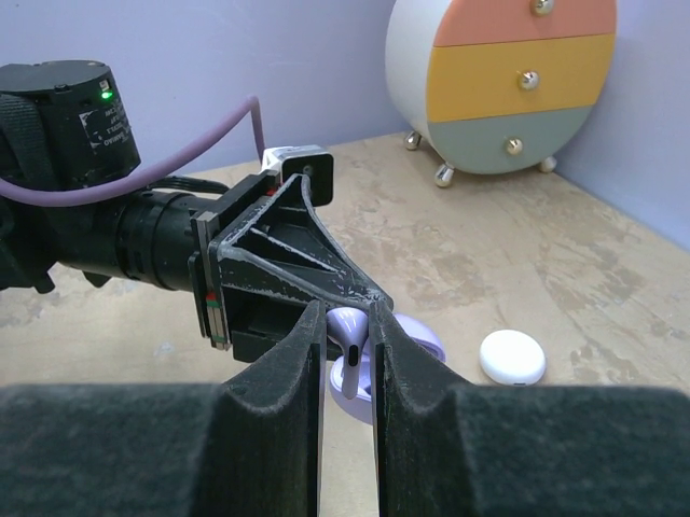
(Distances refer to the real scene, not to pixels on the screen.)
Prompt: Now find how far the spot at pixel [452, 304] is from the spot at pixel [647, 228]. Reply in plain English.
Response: roughly 27 cm

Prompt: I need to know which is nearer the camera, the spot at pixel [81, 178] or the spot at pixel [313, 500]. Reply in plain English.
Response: The spot at pixel [313, 500] is nearer the lens.

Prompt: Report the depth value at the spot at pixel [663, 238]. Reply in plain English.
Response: The camera is 46 cm from the spot at pixel [663, 238].

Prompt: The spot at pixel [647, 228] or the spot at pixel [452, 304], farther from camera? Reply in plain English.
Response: The spot at pixel [647, 228], it's more distant.

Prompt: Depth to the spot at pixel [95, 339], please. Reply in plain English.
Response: The camera is 38 cm from the spot at pixel [95, 339].

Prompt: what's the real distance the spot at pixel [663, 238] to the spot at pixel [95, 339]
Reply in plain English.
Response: Roughly 59 cm.

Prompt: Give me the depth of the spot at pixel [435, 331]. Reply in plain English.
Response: About 37 cm from the camera.

